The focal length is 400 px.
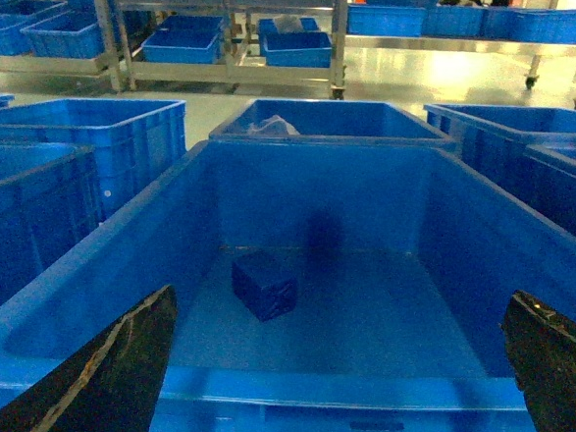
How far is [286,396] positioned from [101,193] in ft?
1.94

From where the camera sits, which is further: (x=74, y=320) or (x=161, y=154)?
(x=161, y=154)

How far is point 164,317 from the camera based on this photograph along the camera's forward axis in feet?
0.32

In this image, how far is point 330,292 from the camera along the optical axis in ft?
1.56

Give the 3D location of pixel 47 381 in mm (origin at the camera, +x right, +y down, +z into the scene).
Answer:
(-42, 29, 70)

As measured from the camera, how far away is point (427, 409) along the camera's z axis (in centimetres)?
13.7

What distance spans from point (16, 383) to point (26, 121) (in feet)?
2.89

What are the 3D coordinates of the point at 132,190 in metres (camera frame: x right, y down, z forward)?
(-0.267, -0.043, 0.696)

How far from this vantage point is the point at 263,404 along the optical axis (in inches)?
5.58

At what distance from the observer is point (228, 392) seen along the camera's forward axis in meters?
0.14

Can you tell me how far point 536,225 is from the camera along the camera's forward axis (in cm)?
28.5

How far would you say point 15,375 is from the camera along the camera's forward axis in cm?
14.5

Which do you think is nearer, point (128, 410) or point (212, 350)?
point (128, 410)

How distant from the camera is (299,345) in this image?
1.293 ft

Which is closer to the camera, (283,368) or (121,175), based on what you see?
(283,368)

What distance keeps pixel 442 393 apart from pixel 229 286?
1.203 feet

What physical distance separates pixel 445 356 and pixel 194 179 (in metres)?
0.32
